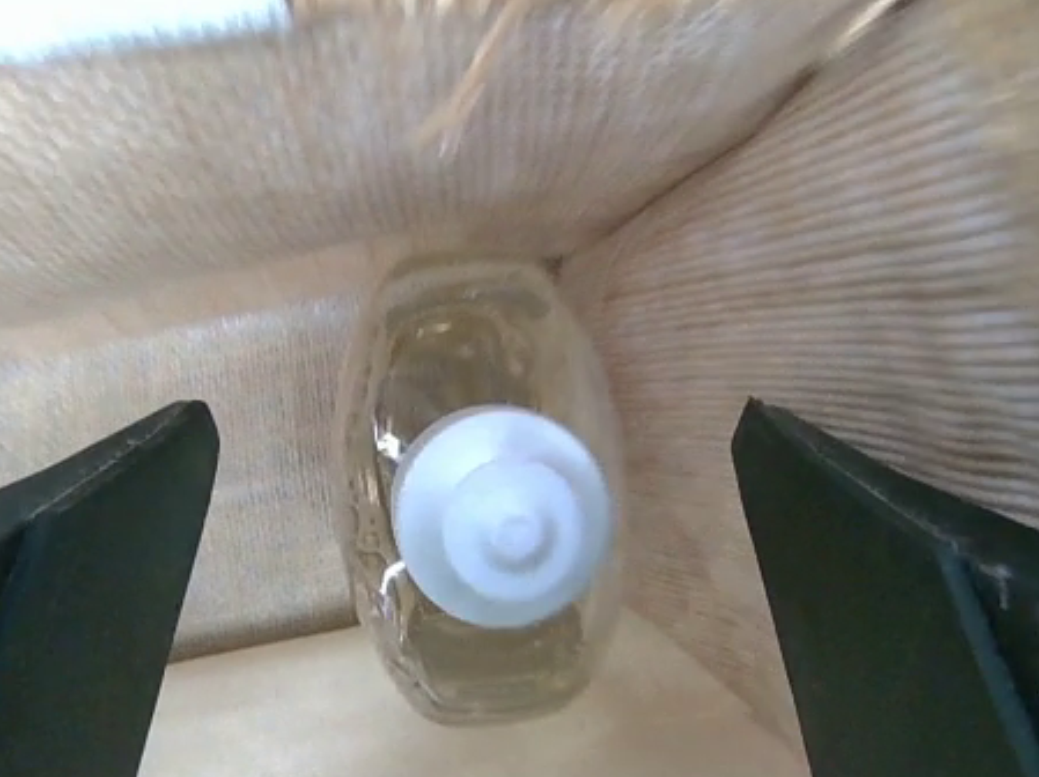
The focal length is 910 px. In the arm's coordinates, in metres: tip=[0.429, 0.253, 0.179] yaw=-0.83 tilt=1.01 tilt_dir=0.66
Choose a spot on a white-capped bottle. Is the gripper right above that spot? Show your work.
White-capped bottle: at (480, 438)
Going straight down, the gripper lands at: (471, 424)
Gap right in the picture ≈ -0.001 m
Gap up in the picture ≈ -0.001 m
Picture right, in the arm's axes = (cos(yaw), sin(yaw)) = (cos(-0.83), sin(-0.83)) = (0.675, -0.738)
Picture up, in the arm's axes = (-sin(yaw), cos(yaw)) = (0.738, 0.675)
Move = gap right * picture right + gap up * picture up = -0.001 * (0.675, -0.738) + (-0.001) * (0.738, 0.675) = (-0.001, 0.000) m
Goal = tip + move = (0.429, 0.253) + (-0.001, 0.000) = (0.428, 0.253) m
Distance to move = sqrt((-0.001)^2 + 0.000^2) = 0.001 m
Lined up (within 0.02 m)? 0.001 < 0.02, so yes
